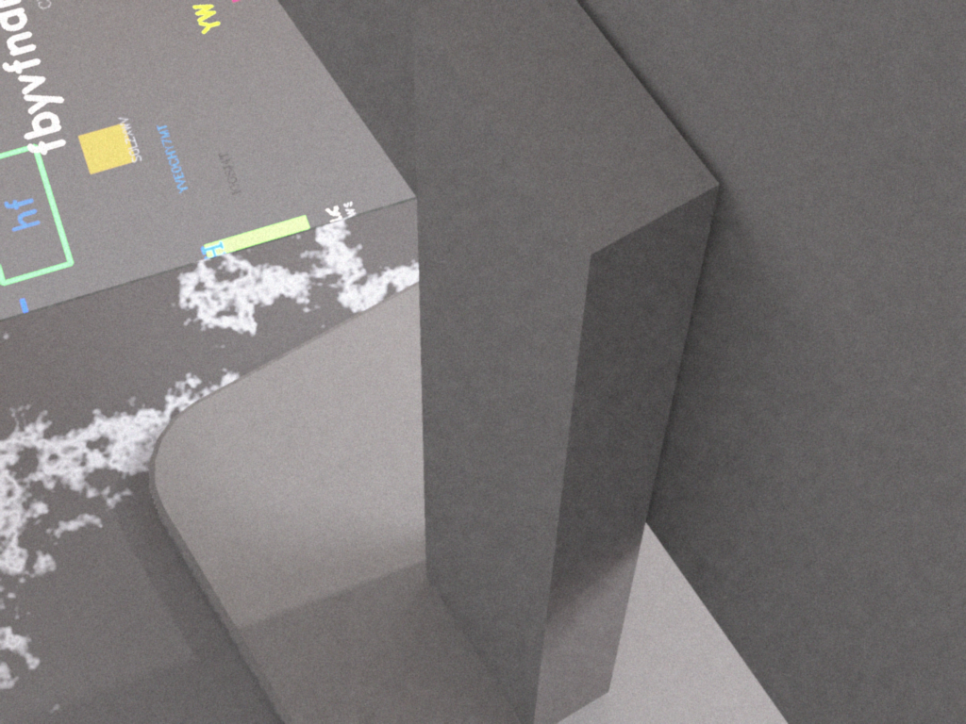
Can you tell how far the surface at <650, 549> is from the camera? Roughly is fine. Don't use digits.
Sixty-one centimetres.

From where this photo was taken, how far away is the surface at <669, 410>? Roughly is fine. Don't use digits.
Forty-three centimetres.

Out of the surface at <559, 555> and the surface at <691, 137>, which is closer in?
The surface at <691, 137>.

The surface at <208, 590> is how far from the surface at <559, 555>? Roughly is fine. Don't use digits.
Seventeen centimetres.

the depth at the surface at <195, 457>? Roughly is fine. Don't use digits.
Sixty-two centimetres.

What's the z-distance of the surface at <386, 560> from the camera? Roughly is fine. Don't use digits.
Sixty-one centimetres.

